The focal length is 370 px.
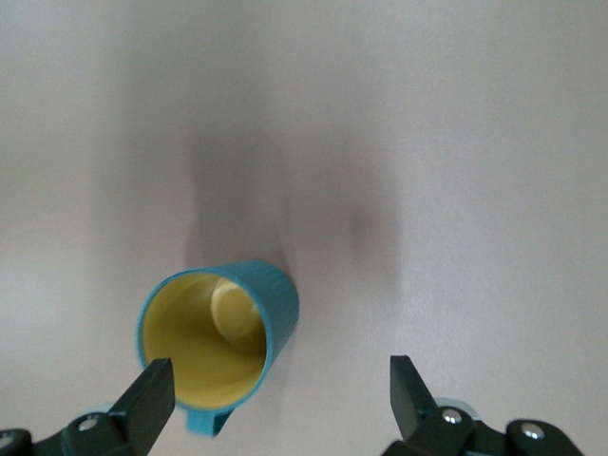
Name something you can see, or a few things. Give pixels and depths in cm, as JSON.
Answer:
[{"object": "cup", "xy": [275, 304], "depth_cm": 23.2}]

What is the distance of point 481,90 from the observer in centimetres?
26.9

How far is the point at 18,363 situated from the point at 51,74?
262 mm

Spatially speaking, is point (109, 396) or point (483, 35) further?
point (109, 396)

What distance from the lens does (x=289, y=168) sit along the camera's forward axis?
29.1 centimetres

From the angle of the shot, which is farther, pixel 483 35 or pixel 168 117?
pixel 168 117

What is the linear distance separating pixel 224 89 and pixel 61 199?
0.176m

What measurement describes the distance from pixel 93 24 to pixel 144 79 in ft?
0.243

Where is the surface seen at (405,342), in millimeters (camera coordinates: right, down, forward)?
(73, 84, 273)

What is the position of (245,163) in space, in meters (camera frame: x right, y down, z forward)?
(-0.049, -0.053, 0.297)

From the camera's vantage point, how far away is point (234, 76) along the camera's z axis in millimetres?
300

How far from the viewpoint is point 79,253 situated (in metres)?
0.320

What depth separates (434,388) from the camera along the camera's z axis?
0.881 feet

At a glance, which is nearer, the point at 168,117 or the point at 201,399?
the point at 201,399

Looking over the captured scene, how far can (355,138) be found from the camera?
28.3 centimetres

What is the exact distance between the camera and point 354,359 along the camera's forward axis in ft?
0.913

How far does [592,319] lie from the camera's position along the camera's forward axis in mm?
252

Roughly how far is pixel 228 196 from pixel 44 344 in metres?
0.214
